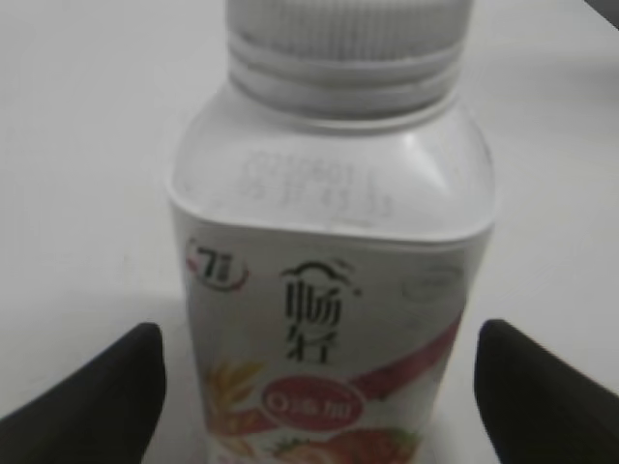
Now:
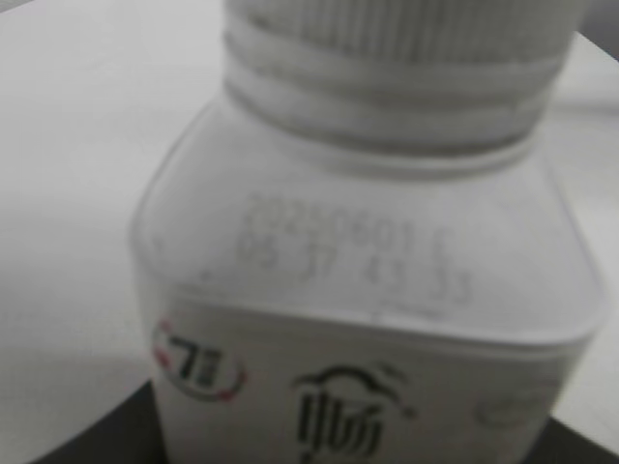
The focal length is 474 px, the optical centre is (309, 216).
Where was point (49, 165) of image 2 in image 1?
out of view
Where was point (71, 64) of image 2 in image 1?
out of view
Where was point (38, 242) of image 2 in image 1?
out of view
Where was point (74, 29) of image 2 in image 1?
out of view
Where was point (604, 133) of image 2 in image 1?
out of view
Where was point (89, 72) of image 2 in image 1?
out of view
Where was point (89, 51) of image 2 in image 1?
out of view
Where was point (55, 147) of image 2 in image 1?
out of view
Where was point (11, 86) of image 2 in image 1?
out of view
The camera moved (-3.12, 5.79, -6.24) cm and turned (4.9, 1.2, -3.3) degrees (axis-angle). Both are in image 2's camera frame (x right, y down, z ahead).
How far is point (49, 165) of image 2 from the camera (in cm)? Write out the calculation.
Match in image 1: out of view, so can't triangulate
Estimated depth ~ 22.9 cm
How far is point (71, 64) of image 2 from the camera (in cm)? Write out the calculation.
Match in image 1: out of view, so can't triangulate
Estimated depth ~ 34.4 cm
